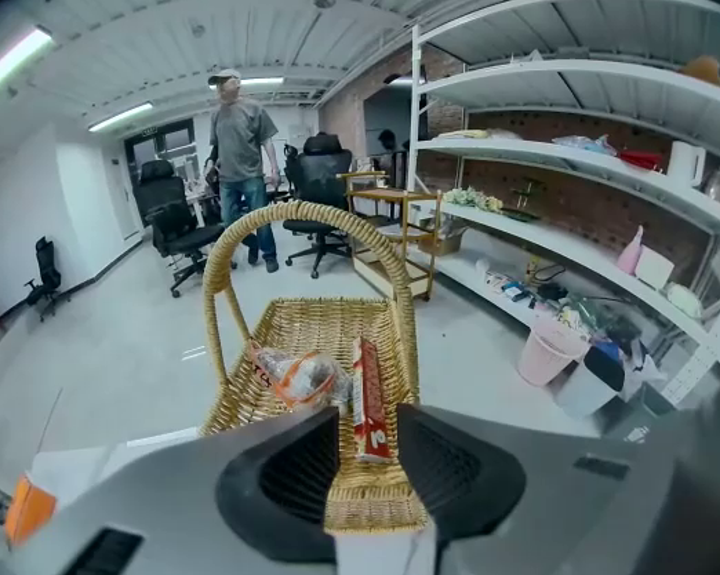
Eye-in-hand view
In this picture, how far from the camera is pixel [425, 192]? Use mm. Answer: 1658 mm
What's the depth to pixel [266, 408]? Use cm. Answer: 15.5 cm
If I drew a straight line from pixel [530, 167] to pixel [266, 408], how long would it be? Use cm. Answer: 193.5 cm
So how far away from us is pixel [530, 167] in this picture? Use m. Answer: 1.148 m
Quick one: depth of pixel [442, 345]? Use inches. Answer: 41.1 in
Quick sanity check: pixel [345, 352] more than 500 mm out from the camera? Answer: no
